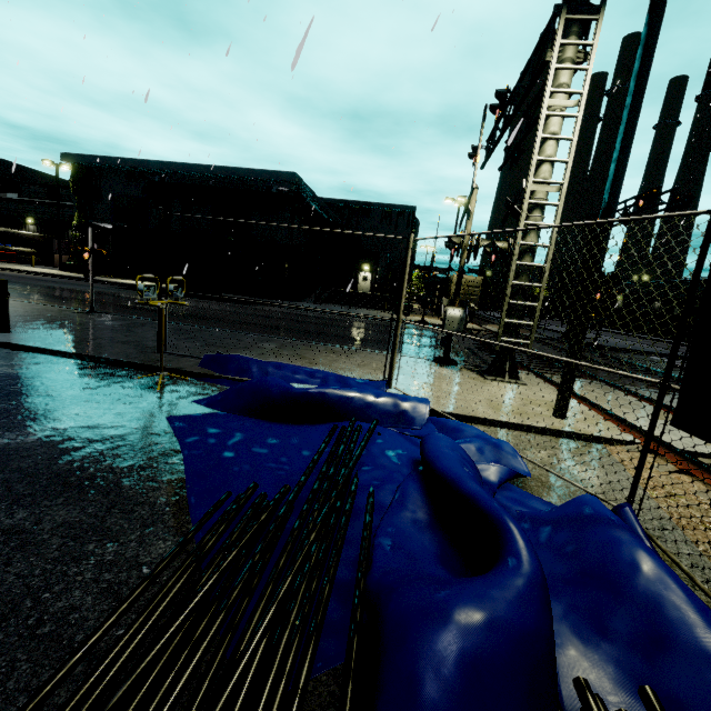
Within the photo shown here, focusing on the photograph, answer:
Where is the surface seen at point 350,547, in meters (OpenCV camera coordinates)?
(-0.04, 1.56, 2.90)

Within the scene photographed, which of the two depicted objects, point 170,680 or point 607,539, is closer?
point 170,680

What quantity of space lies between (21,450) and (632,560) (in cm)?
572

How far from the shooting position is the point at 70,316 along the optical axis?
11.3 metres

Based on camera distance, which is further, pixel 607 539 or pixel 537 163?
pixel 537 163

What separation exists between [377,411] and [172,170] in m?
34.5

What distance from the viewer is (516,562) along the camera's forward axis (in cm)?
218

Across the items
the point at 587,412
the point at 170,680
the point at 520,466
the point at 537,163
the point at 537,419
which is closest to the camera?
the point at 170,680

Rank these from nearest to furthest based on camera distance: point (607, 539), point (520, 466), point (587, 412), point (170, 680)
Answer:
point (170, 680) → point (607, 539) → point (520, 466) → point (587, 412)

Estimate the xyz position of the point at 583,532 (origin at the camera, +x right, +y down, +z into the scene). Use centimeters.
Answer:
(191, 148, 297)

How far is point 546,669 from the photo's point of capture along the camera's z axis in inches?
68.3

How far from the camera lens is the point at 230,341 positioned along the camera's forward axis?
406 inches

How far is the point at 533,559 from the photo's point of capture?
2215 mm

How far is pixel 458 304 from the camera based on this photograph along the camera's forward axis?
10.8 metres

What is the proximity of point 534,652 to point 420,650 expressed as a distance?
59 cm

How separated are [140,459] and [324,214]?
3815 centimetres

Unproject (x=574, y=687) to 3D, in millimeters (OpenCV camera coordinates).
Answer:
(1151, 1740, 1865)

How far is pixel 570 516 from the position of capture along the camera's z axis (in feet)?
10.7

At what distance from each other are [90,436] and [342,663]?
3909mm

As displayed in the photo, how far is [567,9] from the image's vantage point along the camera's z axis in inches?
312

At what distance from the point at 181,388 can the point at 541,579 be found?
5.99 metres

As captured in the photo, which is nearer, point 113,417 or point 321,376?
point 113,417

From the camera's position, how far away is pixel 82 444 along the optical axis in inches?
159
